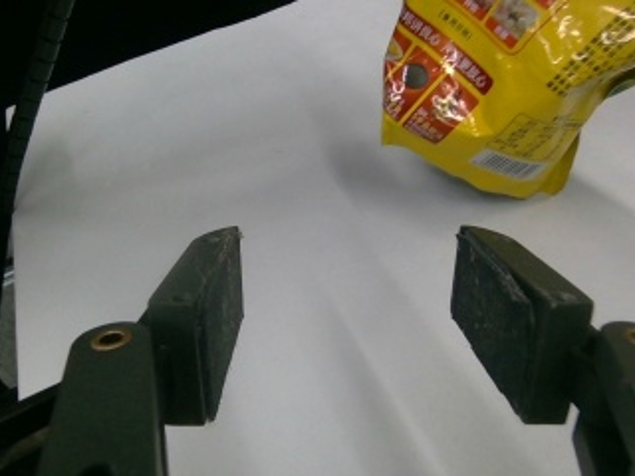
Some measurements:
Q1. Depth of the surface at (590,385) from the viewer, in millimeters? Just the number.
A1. 67

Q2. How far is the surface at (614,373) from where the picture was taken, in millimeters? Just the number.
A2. 61

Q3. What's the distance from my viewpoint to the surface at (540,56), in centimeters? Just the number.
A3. 15.1

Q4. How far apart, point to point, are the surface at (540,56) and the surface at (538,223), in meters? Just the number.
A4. 0.079

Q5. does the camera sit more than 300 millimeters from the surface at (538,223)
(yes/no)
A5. No.

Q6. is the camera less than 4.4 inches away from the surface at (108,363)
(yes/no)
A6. Yes.

